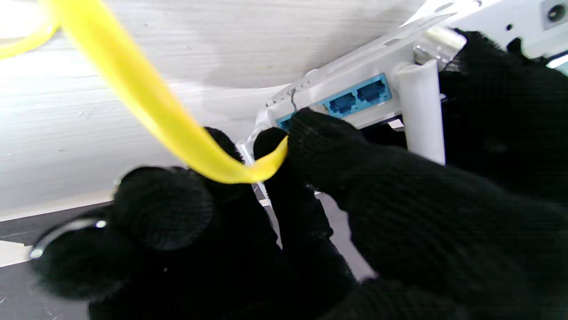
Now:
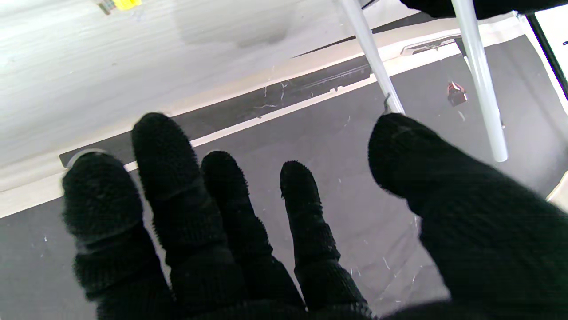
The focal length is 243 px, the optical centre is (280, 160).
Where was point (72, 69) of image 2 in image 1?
[13, 151]
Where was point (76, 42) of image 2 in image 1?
[16, 130]
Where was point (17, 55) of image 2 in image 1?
out of view
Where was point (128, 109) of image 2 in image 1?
[83, 187]
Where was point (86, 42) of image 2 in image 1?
[28, 130]
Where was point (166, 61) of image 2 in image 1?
[125, 150]
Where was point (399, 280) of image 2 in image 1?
out of view
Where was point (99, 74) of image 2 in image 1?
[45, 156]
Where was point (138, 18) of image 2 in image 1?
[88, 116]
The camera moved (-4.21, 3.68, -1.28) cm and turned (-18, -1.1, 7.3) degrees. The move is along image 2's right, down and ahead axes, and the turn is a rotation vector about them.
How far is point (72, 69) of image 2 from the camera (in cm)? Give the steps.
Same point in image 1: (13, 151)
Lens distortion: too large to triangulate
Estimated depth ≈ 20.6 cm
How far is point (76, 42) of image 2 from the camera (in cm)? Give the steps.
Same point in image 1: (16, 130)
Lens distortion: too large to triangulate
Estimated depth ≈ 18.0 cm
